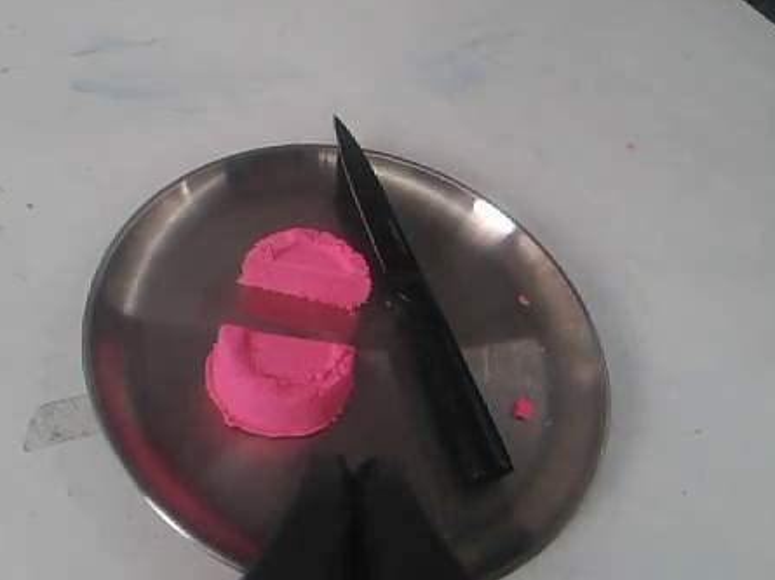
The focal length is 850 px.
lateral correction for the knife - Right.
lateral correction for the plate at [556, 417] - Right.
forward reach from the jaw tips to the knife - 31.6 centimetres.
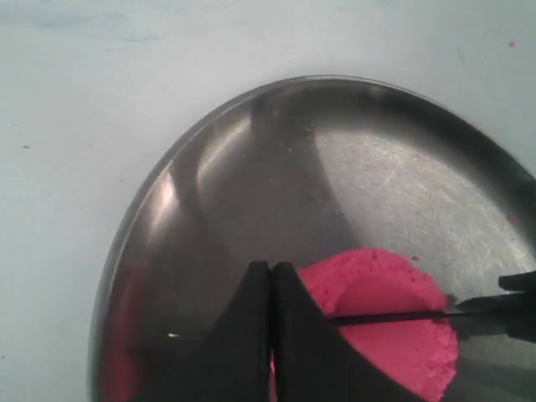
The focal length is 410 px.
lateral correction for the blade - Right.
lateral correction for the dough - Right.
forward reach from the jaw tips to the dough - 1.5 centimetres.
